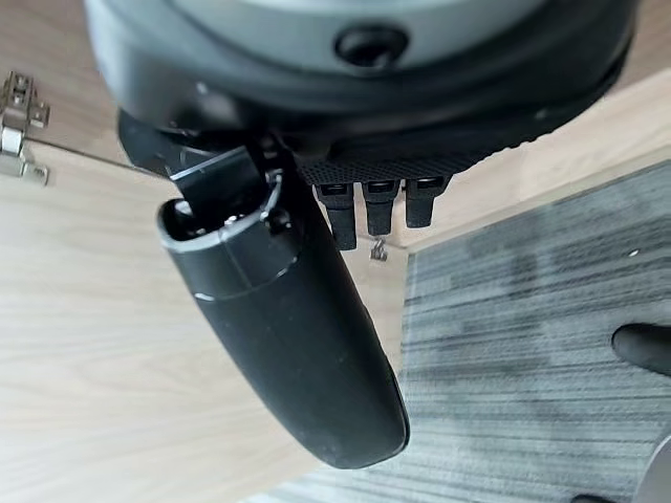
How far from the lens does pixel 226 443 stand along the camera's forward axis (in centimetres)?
44.2

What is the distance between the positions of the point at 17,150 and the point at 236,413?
1.281ft

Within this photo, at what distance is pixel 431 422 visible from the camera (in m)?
0.715

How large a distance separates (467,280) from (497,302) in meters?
0.078

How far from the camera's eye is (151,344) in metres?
0.378

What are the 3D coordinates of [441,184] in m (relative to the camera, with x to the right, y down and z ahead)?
(0.036, -0.025, 0.105)

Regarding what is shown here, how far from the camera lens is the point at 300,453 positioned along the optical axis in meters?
0.528

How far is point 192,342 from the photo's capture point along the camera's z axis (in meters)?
0.410

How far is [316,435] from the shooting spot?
8.0 centimetres

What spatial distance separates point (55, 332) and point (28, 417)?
83 millimetres

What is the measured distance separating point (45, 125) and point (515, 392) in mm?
800

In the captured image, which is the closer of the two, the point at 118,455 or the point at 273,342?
the point at 273,342

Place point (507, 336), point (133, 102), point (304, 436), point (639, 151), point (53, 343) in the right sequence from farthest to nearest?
point (507, 336)
point (639, 151)
point (53, 343)
point (304, 436)
point (133, 102)

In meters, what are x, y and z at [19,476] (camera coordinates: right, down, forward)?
(-0.303, 0.209, 0.298)

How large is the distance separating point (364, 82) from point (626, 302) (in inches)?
26.58

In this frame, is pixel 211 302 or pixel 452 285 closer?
pixel 211 302

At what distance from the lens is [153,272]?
0.379 m

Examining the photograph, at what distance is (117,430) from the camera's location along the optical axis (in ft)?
1.167

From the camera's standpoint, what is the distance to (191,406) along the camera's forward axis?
0.409 m

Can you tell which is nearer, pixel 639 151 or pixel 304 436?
pixel 304 436

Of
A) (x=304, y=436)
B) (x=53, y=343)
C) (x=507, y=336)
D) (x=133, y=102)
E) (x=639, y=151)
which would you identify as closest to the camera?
(x=133, y=102)

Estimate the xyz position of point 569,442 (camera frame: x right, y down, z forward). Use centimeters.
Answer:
(40.4, 31.2, 54.0)

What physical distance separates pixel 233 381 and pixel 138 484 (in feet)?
0.482
